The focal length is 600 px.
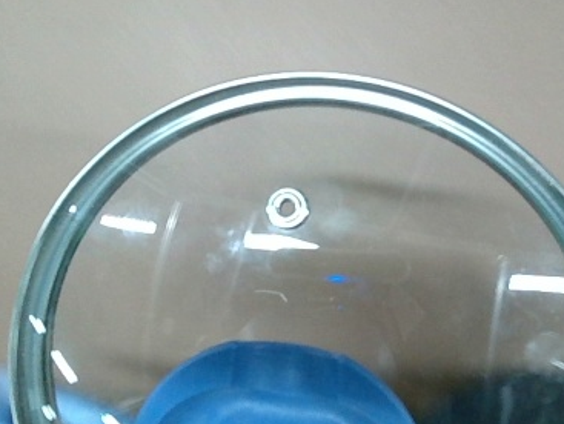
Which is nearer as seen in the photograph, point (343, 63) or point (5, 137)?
point (343, 63)

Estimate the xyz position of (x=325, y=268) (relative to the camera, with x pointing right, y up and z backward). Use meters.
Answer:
(0.021, -0.027, -0.286)

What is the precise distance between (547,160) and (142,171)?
0.200 meters

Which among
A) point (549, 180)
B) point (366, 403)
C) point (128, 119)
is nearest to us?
point (366, 403)

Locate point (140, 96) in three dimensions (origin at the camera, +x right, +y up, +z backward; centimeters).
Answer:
(-7.4, 6.1, -31.7)

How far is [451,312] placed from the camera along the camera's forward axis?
27.8 centimetres

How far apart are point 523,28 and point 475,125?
159 mm

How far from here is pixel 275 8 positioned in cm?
30.6

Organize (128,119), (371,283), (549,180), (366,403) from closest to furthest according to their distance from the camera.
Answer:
(366,403) → (549,180) → (371,283) → (128,119)

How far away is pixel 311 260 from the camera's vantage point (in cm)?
28.7

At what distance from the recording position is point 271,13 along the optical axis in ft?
1.004

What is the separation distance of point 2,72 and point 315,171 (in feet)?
0.576

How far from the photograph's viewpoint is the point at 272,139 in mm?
298

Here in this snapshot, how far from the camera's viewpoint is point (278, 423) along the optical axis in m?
0.113

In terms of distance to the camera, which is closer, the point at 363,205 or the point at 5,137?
the point at 363,205

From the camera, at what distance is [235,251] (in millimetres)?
285

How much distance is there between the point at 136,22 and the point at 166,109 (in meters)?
0.162

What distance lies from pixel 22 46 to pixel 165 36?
7.7 cm

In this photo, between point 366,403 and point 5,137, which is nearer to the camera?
point 366,403

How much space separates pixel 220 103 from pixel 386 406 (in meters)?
0.096

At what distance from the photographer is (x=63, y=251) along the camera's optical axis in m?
0.178

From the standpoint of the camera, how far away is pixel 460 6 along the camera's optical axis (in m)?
0.295

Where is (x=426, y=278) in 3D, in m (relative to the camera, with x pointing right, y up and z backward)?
(0.069, -0.032, -0.282)
